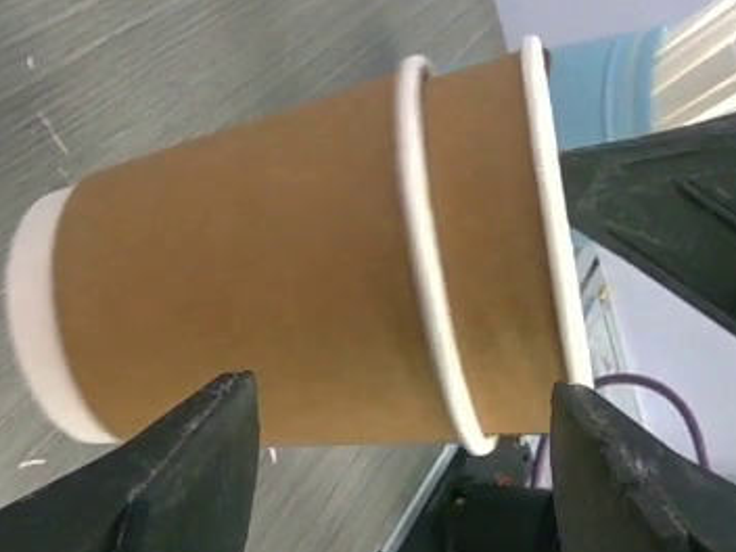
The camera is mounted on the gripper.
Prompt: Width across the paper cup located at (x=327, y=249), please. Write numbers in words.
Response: seven centimetres

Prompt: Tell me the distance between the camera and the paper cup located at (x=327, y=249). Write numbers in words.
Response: sixteen centimetres

